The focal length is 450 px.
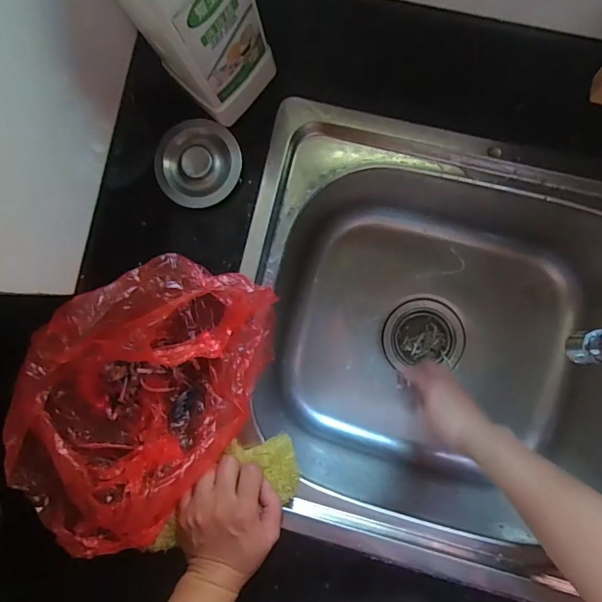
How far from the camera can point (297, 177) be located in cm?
44.3

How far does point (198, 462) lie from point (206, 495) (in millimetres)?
36

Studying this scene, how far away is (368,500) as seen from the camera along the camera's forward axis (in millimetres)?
472

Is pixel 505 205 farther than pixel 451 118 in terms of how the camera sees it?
Yes

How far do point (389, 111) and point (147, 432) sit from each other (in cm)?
37.7

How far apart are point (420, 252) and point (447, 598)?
43.3 centimetres

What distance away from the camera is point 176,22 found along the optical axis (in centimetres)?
27.8

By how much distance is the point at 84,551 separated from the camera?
1.206 feet

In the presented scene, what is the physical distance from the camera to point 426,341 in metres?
0.632

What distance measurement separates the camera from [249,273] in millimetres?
437

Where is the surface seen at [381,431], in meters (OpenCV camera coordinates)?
(0.112, 0.183, 0.631)

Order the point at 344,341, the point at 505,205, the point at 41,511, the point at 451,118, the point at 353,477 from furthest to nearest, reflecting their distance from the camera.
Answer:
the point at 344,341 → the point at 505,205 → the point at 353,477 → the point at 451,118 → the point at 41,511

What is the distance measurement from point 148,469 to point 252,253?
0.216m

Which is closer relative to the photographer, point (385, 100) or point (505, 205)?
point (385, 100)

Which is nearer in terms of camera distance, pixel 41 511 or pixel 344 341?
pixel 41 511

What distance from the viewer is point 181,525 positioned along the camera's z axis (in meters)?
0.406

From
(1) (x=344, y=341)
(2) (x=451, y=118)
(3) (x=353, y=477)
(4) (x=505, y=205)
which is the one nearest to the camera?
(2) (x=451, y=118)

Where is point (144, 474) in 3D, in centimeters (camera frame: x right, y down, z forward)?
(-13.3, 14.7, 38.3)

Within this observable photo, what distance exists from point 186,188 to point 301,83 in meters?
0.148

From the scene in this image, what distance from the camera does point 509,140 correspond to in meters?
0.420

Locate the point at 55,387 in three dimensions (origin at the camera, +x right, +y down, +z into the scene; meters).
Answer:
(-0.201, 0.071, 0.368)

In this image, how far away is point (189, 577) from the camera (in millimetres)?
394

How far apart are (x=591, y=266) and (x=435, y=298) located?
7.36 inches
